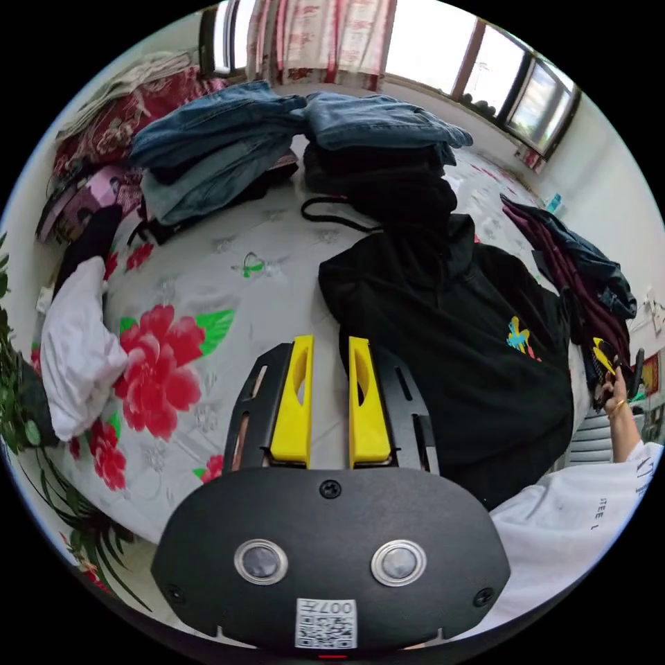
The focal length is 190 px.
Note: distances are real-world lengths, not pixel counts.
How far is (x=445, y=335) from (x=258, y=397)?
0.26 meters

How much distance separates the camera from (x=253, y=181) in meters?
0.31

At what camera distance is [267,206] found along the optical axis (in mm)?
338

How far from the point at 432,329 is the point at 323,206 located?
12.63 inches

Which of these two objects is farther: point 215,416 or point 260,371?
point 215,416

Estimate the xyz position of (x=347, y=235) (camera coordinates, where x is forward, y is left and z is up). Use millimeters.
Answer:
(324, -24, 187)

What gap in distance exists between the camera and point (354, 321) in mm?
229

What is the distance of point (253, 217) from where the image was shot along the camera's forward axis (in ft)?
1.06

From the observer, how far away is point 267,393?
0.08m

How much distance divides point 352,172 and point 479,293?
0.36m

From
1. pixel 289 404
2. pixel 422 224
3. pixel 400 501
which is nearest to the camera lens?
pixel 400 501

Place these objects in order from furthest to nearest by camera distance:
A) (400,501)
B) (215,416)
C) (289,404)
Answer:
1. (215,416)
2. (289,404)
3. (400,501)

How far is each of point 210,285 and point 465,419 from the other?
0.42m

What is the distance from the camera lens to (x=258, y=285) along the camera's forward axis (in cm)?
27.1

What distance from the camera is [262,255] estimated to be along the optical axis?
11.48 inches

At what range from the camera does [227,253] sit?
0.29 metres

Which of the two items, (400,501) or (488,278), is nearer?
(400,501)

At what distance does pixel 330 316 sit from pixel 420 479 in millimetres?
234

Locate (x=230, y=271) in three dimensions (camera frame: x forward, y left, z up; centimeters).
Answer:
(27.5, 16.6, 10.7)

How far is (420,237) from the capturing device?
11.70 inches

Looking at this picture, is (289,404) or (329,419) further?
(329,419)

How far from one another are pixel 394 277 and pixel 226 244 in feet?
0.96

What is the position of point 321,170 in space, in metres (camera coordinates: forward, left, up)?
(0.320, 0.028, 0.354)
